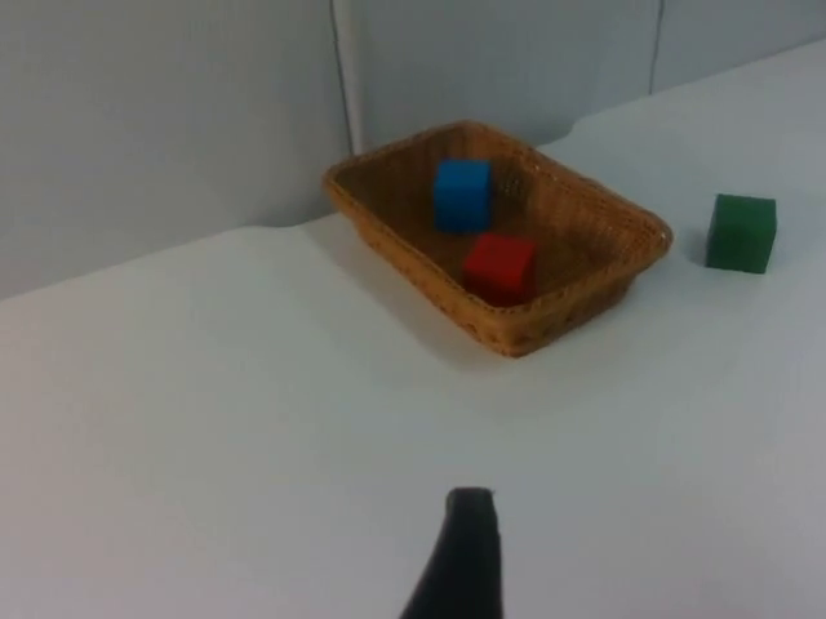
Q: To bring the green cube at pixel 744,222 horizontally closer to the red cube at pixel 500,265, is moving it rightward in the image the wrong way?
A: Yes.
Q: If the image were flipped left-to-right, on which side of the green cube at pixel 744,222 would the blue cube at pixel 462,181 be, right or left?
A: Right.
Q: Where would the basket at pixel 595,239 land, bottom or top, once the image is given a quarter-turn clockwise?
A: Bottom.
